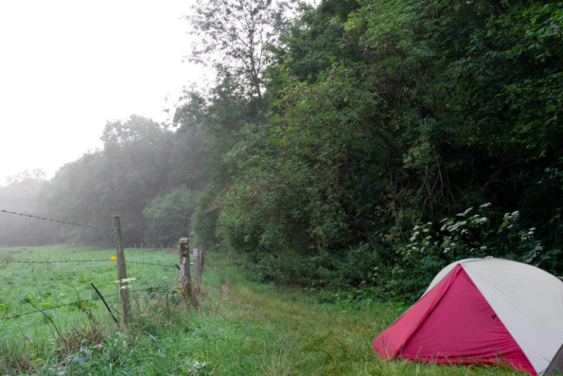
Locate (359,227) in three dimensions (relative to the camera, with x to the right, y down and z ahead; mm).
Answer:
(2319, 1192, 11741)

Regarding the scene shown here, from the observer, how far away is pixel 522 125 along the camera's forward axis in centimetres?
713

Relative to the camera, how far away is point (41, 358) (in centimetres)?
356

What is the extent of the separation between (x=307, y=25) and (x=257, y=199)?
7215mm

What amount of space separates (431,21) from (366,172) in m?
4.21

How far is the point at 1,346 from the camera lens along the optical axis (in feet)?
11.9

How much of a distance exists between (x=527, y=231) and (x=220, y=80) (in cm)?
1642

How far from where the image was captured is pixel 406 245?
886 centimetres

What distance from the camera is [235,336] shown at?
5.01 metres

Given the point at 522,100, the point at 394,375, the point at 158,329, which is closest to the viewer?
the point at 394,375

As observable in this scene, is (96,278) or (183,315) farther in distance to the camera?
(96,278)

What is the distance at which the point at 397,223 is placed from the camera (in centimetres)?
949

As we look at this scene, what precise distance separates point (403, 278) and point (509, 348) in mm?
4967

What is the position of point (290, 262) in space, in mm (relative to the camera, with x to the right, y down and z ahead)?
(271, 2284, 12059)

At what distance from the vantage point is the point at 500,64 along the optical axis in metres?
7.71

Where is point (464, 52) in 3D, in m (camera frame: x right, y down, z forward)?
(4.27, -3.15, 9.19)

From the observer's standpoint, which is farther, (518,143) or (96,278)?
(96,278)

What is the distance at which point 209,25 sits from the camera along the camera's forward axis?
68.2 ft

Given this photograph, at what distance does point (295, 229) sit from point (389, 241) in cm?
347

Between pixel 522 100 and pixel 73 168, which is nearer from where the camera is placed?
pixel 522 100

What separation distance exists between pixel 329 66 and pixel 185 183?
36430 mm

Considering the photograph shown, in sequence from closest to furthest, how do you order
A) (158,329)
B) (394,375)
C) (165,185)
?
(394,375) < (158,329) < (165,185)

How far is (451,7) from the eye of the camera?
9801 mm
